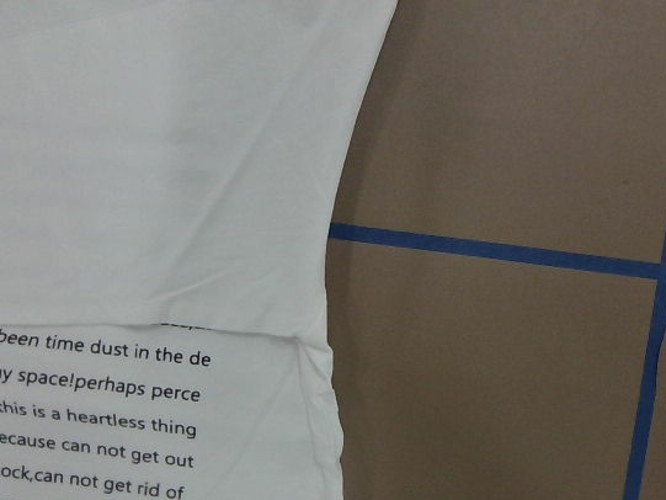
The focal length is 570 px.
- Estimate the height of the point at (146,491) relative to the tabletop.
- 0.0 in
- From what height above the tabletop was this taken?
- 13.9 in
